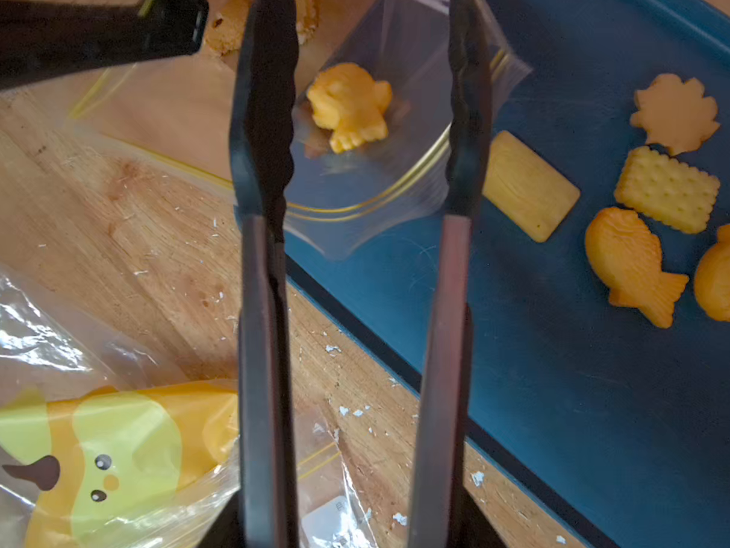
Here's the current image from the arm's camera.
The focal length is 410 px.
[request] If a pan meant to centre the golden-yellow fish-shaped cookie @ x=622, y=246 went the wrong way, which edge of the view would the golden-yellow fish-shaped cookie @ x=622, y=246 drift toward, left or right?
[reply] right
[request] Sideways bump of the golden-yellow fish-shaped cookie @ x=622, y=246 with the gripper: trailing edge is right or left, camera view?
[reply] left
